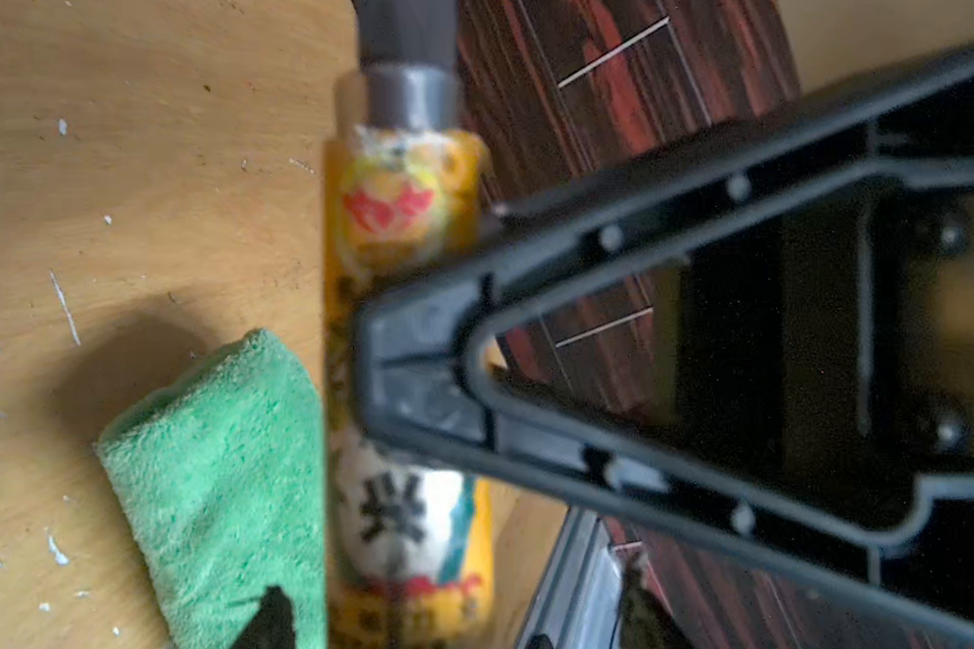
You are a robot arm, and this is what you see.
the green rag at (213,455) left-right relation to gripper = Left.
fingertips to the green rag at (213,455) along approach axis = 11 cm.
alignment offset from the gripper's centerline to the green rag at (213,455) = Left: 9 cm and down: 7 cm.
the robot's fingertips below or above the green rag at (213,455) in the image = Below.
